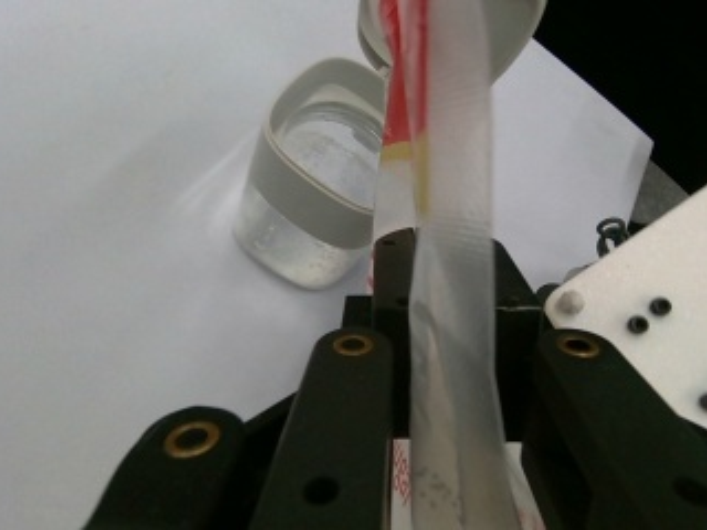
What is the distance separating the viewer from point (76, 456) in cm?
22.0

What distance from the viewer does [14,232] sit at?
24.6 cm

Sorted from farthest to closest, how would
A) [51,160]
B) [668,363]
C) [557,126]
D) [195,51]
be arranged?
[557,126], [195,51], [51,160], [668,363]

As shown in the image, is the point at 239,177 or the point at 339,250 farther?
the point at 239,177

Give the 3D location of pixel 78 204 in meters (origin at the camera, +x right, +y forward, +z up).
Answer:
(-0.145, 0.262, 0.032)

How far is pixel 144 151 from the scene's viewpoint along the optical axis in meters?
0.286

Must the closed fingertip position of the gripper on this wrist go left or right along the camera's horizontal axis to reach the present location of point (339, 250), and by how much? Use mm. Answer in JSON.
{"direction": "left", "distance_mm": 25}

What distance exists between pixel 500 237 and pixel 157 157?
0.237 metres

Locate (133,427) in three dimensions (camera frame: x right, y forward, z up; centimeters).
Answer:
(-10.3, 23.1, -7.6)

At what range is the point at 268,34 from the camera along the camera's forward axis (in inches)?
13.78

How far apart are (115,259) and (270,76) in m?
0.165

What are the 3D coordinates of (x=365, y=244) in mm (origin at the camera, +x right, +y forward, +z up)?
(6, 229, 10)

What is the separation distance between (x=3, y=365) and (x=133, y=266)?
0.070 m

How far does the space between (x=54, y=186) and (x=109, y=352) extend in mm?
95

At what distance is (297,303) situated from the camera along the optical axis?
280mm

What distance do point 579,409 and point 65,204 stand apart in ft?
0.897

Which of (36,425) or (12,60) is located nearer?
(36,425)

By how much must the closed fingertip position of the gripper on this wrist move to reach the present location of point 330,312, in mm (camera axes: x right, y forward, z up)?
(-31, 173, -22)

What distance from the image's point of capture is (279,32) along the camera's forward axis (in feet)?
1.163

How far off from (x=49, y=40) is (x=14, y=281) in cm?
15.2

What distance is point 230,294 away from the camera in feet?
0.886

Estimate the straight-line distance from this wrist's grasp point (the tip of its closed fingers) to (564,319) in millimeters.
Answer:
36

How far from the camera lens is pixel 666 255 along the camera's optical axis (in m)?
0.115

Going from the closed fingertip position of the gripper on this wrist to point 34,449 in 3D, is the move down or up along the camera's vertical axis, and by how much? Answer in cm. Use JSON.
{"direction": "down", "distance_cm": 7.4}

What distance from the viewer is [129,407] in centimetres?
23.3

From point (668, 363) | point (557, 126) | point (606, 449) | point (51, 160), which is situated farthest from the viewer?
point (557, 126)
